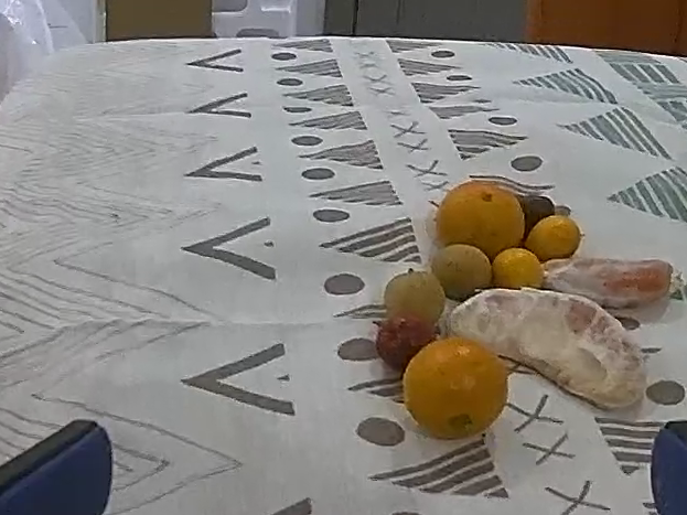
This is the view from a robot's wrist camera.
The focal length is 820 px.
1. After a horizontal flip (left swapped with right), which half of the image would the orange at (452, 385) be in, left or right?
Left.
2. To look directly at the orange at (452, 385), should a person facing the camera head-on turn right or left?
Left.
